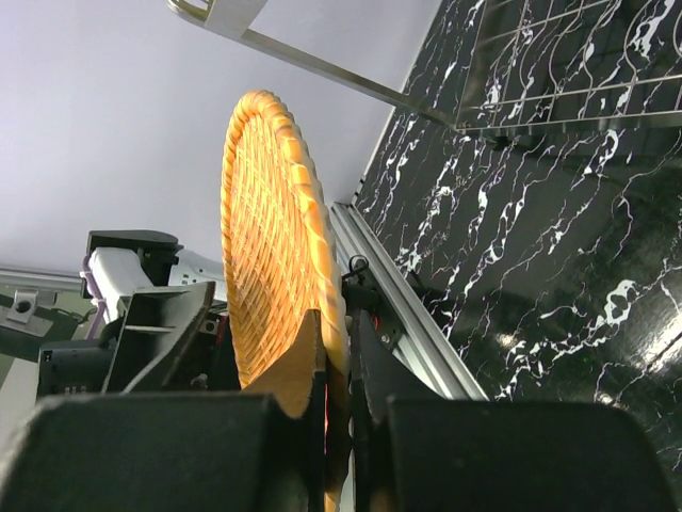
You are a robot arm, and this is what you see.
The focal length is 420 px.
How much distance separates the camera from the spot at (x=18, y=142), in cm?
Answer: about 70.5 cm
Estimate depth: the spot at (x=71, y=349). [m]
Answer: about 0.307 m
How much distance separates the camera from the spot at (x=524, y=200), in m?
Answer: about 0.482 m
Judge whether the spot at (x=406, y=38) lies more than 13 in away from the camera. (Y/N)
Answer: Y
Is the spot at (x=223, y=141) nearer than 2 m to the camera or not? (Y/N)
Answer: Y
